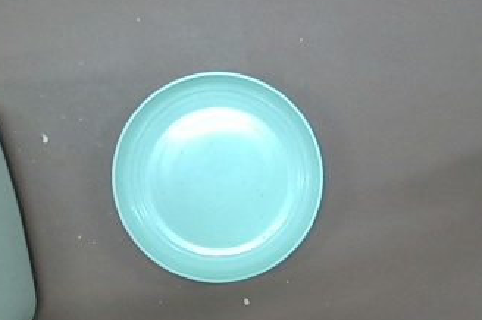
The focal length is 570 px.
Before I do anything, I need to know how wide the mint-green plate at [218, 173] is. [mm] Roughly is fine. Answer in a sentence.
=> It measures about 199 millimeters.
